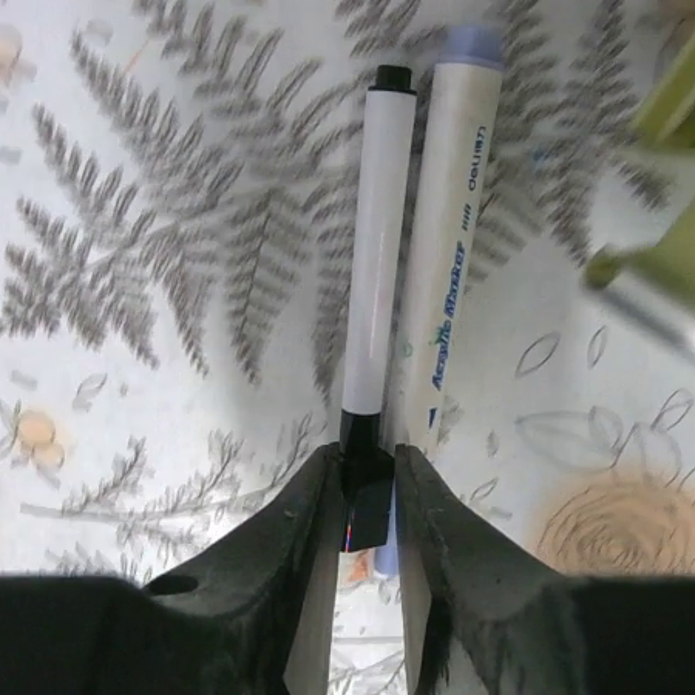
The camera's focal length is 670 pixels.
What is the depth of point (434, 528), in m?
0.094
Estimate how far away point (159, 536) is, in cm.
18.2
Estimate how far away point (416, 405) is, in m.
0.153
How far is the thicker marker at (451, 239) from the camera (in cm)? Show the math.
True span ≈ 1.3 cm
Endpoints: (413, 233), (472, 243)
Apparent span = √((472 - 413)² + (243 - 233)²) = 60 px
Distance from the camera = focal length · true span / apparent span = 670 · 1.3 / 60 = 14.5 cm
